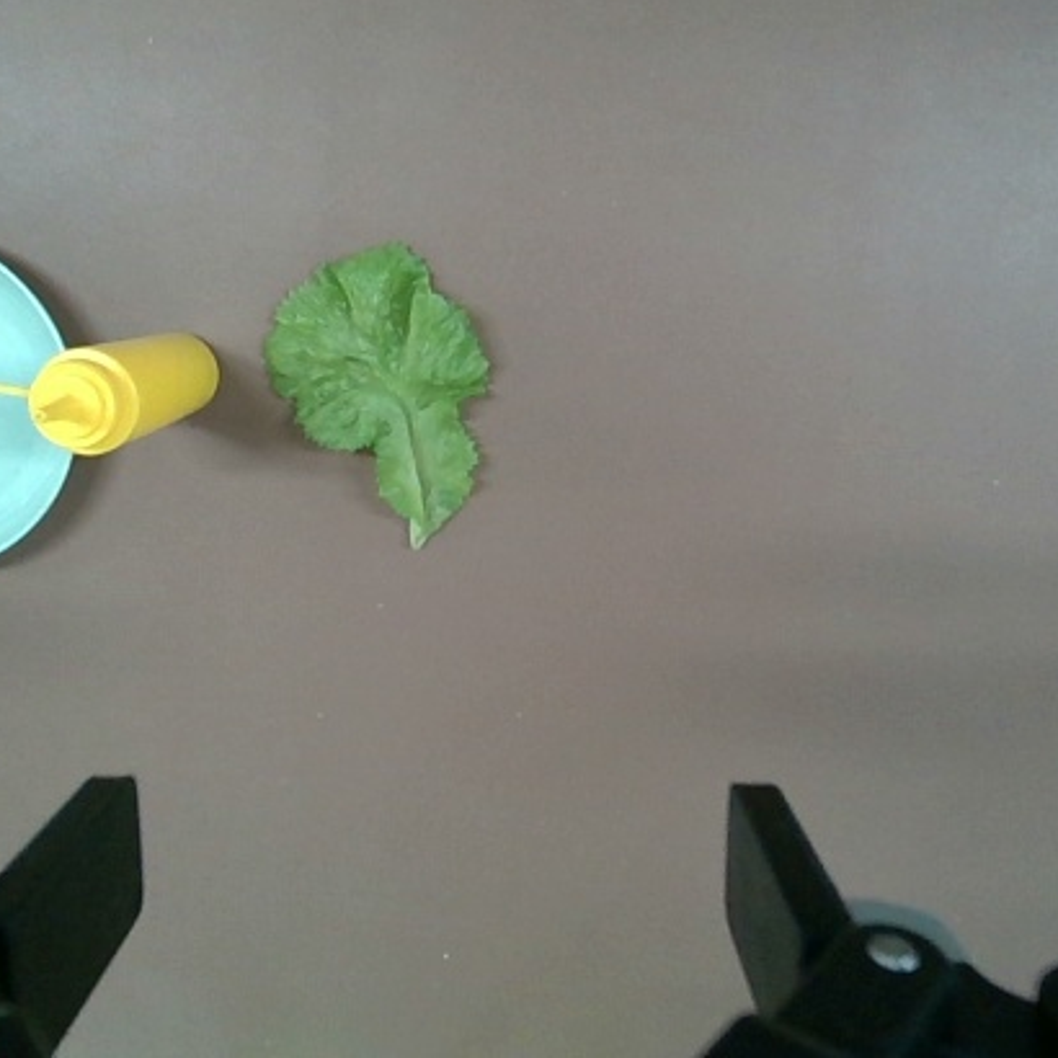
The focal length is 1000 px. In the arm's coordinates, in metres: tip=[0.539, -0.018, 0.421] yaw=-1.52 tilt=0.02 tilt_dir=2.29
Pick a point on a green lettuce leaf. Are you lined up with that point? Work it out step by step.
Green lettuce leaf: pixel (375, 359)
Where the gripper would land: (495, 454)
Offset right in the picture ≈ -0.066 m
Offset up in the picture ≈ 0.055 m
Picture right, in the arm's axes = (cos(yaw), sin(yaw)) = (cos(-1.52), sin(-1.52)) = (0.051, -0.999)
Picture up, in the arm's axes = (-sin(yaw), cos(yaw)) = (0.999, 0.051)
Move = offset right × picture right + offset up × picture up = -0.066 × (0.051, -0.999) + 0.055 × (0.999, 0.051) = (0.052, 0.069) m
Target = tip + move = (0.539, -0.018) + (0.052, 0.069) = (0.591, 0.051) m
Length of the move = √(0.052² + 0.069²) = 0.086 m
Lined up (within 0.02 m)? 0.086 ≥ 0.02, so no
